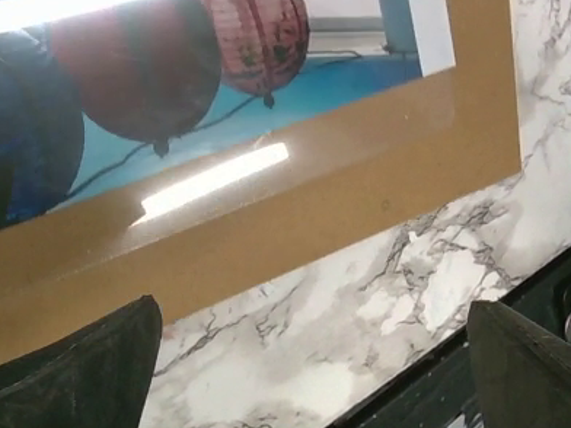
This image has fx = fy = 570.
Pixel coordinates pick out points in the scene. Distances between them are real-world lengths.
The distance from the spot at pixel (313, 137) to the spot at pixel (468, 192) is 117 millimetres.
Between the spot at pixel (41, 109) and the spot at pixel (222, 387), the distance is 135 millimetres.
The spot at pixel (41, 109) has a depth from the camera of 197 millimetres.
Of the pair the spot at pixel (222, 387) and the spot at pixel (389, 366), the one farther out is the spot at pixel (389, 366).
